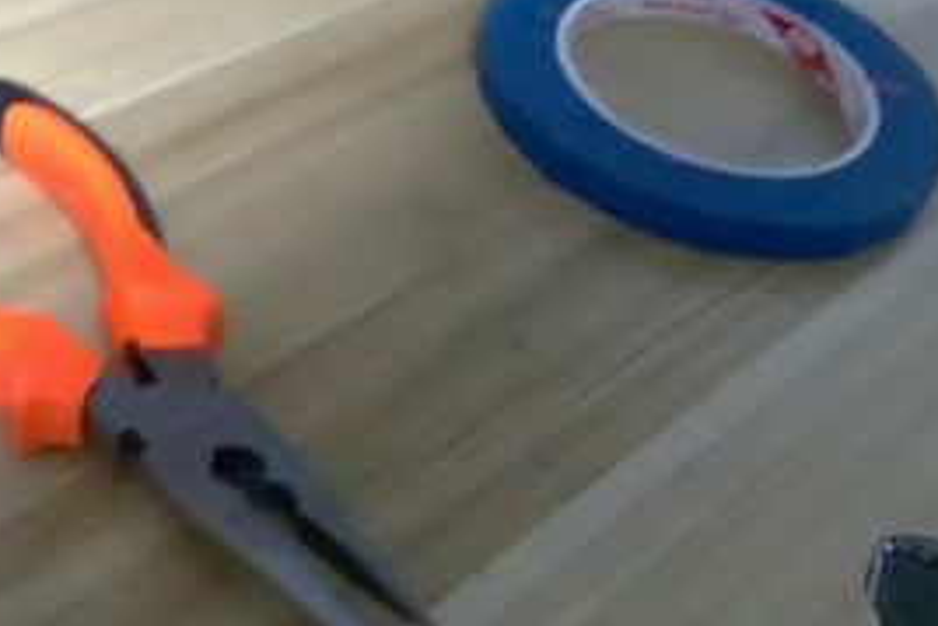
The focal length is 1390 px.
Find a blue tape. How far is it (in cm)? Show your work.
Position in the image: (834, 208)
Endpoints: (483, 17), (934, 181)
Span in pixels = √((934 − 483)² + (181 − 17)²) = 480 px
Actual span ≈ 11.0 cm
Distance = focal length × actual span / span in pixels = 1390 × 11.0 / 480 = 31.9 cm
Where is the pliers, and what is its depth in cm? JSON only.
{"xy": [152, 407], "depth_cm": 23.2}
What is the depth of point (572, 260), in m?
0.294
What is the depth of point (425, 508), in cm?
24.6
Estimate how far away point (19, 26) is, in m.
0.319
